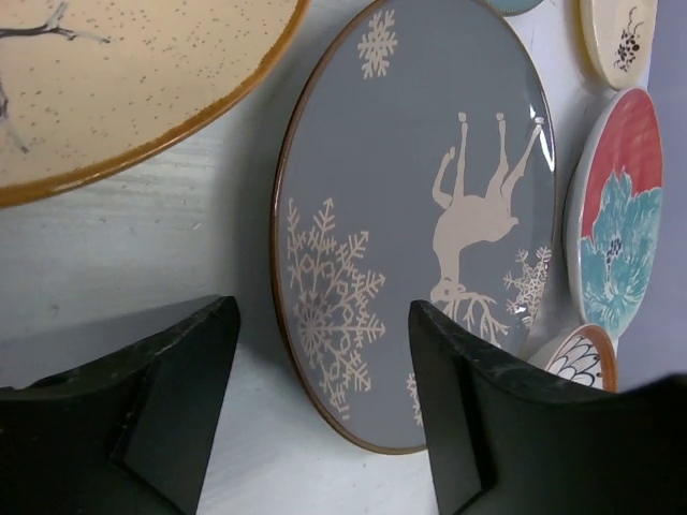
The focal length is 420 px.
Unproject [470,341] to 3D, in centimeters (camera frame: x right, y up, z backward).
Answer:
(3.3, -1.9, -10.1)

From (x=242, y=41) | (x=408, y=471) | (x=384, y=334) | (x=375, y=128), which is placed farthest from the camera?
(x=408, y=471)

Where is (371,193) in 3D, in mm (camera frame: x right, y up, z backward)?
(16, 29, -181)

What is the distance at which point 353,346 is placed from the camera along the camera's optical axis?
18.0 cm

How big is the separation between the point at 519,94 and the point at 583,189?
99 mm

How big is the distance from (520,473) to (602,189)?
0.37 m

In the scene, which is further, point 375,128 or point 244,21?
point 375,128

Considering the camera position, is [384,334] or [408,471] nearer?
[384,334]

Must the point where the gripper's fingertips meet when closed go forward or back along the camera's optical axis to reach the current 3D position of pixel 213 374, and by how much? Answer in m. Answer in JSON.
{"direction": "back", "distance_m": 0.026}

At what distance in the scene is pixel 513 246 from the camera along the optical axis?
259 millimetres

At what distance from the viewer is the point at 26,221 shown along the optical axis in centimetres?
11.0

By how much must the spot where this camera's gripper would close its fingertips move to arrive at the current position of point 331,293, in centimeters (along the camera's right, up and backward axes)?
(0.4, 0.4, -1.8)

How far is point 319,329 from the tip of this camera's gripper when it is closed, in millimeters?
16

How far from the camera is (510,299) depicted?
10.30 inches

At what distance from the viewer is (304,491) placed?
18.8cm

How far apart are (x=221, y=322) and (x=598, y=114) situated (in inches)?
14.60

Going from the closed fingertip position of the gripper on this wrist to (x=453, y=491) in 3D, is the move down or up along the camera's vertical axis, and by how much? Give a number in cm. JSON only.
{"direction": "down", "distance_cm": 3.4}

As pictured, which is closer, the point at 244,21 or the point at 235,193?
the point at 244,21

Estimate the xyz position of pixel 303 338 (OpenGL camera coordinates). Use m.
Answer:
(-0.012, -0.028, -0.151)

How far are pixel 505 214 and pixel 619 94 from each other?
0.518 ft

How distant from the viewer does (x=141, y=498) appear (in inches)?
3.26

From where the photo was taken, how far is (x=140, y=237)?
13.0cm

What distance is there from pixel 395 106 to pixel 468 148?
61mm

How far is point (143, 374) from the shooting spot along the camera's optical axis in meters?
0.08

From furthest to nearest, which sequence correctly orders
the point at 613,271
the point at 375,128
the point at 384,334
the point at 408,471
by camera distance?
the point at 613,271, the point at 408,471, the point at 384,334, the point at 375,128

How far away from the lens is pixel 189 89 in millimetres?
112

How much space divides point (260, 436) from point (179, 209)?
9.5 centimetres
